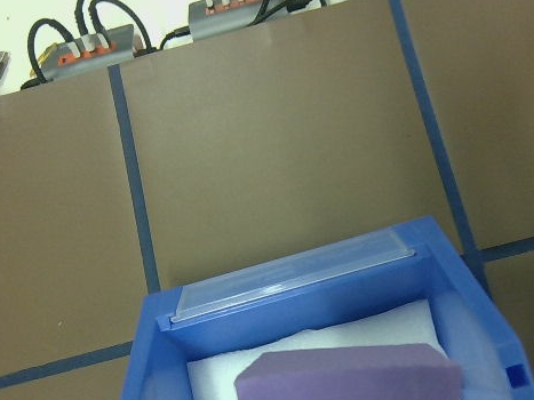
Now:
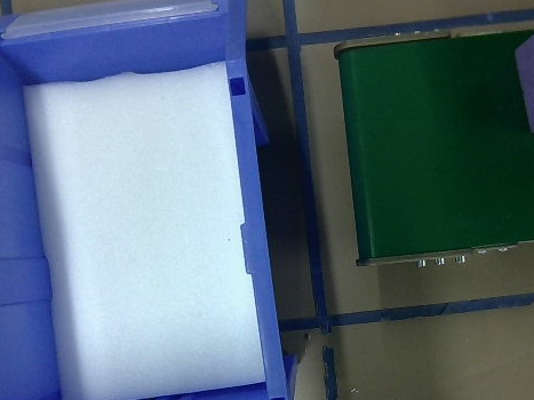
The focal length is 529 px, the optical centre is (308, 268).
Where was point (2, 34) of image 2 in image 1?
[172, 318]
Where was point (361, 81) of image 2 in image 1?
out of view
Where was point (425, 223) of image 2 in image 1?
out of view
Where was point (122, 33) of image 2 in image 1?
[305, 296]
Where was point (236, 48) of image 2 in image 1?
[488, 320]
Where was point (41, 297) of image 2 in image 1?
out of view
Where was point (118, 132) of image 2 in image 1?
out of view
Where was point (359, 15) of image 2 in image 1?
out of view
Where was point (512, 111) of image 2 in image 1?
out of view
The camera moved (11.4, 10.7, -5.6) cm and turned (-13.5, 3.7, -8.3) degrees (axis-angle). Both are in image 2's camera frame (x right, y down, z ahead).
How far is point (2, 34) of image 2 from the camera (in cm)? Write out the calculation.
Same point in image 1: (172, 318)
Lens distortion: small
Corrected for the turn = (172, 318) rotated by (13.5, -3.7, 8.3) degrees = (136, 169)
Shift in y = 169 - 34 = 135 px
Pixels from centre = 169 - 268 = -99 px
Depth = (focal length * move down - pixels from centre * move ahead) / shift = (529 * 10.7 - (-99) * (-5.6)) / 135 = (5660.3 - 554.4) / 135 = 5105.9 / 135 = 37.8 cm
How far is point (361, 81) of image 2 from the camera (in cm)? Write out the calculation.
Same point in image 1: out of view, so can't triangulate
Estimated depth: about 37.1 cm
